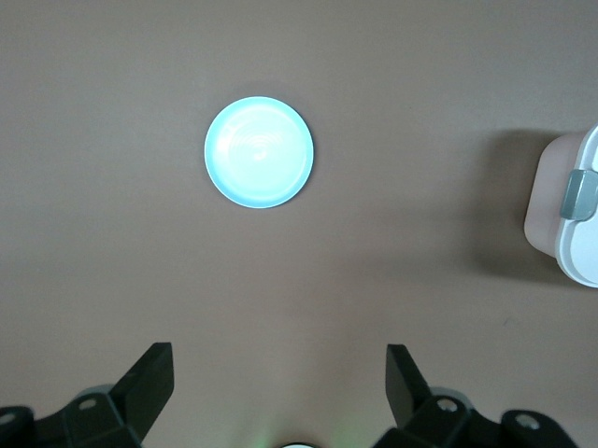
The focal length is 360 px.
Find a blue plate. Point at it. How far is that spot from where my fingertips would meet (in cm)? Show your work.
Where the fingertips would meet: pixel (279, 364), depth ≈ 16.4 cm
Blue plate: pixel (259, 152), depth ≈ 61.8 cm
Forward = object depth − fingertip depth = 61.8 − 16.4 = 45.4 cm
Right of the fingertips ≈ -6.2 cm
Down from the fingertips ≈ -19.1 cm
Total distance = √(forward² + right² + down²) = √(45.4² + (-6.2)² + (-19.1)²) = 49.6 cm
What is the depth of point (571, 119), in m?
0.587
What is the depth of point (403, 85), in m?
0.593
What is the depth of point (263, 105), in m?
0.601
